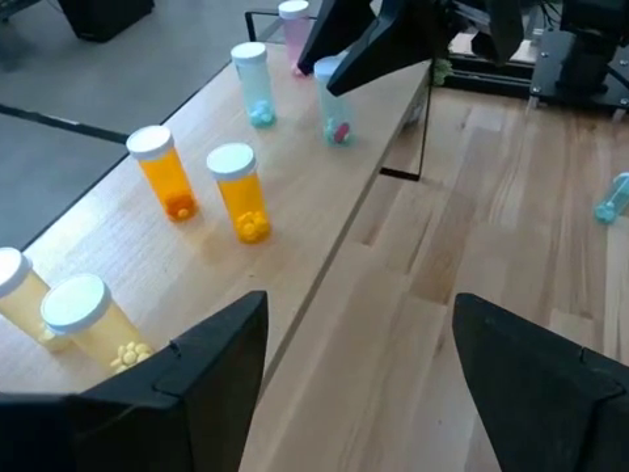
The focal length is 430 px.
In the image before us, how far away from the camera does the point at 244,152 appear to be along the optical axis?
0.236 metres

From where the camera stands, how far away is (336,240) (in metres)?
0.267

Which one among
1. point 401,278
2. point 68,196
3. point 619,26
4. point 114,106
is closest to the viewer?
point 401,278

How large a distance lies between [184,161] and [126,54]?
2.838 meters

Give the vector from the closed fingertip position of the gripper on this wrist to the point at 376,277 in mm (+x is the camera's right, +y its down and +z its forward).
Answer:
(48, 21, 311)

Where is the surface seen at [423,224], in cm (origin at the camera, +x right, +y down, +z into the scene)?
(11.9, -1.2, 45.8)

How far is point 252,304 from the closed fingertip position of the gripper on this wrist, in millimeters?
32

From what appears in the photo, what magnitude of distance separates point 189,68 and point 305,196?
8.263 ft

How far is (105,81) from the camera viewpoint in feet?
8.252

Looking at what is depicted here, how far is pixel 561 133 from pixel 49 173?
2.127 m

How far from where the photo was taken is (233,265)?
262 mm

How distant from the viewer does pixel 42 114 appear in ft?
7.677

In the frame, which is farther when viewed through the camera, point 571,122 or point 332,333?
point 571,122

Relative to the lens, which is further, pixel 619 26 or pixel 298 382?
pixel 619 26

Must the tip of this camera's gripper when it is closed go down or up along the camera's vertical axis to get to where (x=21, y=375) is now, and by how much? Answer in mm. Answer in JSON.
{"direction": "down", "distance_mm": 54}

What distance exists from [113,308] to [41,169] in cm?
220.9

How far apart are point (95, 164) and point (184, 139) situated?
1896 mm

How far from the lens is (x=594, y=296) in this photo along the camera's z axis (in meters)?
0.376

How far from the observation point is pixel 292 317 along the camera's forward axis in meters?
0.234

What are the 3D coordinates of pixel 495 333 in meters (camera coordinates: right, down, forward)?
(0.036, 0.020, 0.083)

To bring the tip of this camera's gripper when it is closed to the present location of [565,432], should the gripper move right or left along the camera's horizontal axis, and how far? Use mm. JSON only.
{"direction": "right", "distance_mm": 25}

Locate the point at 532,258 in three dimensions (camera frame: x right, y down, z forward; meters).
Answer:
(0.217, 0.023, 0.412)

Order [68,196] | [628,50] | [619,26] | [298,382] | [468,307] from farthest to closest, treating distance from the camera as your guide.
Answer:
[68,196] → [628,50] → [619,26] → [298,382] → [468,307]

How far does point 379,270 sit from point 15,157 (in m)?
2.295

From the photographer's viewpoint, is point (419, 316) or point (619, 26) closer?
point (419, 316)

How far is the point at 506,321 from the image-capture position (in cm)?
8.5

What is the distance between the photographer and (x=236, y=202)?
24.8 cm
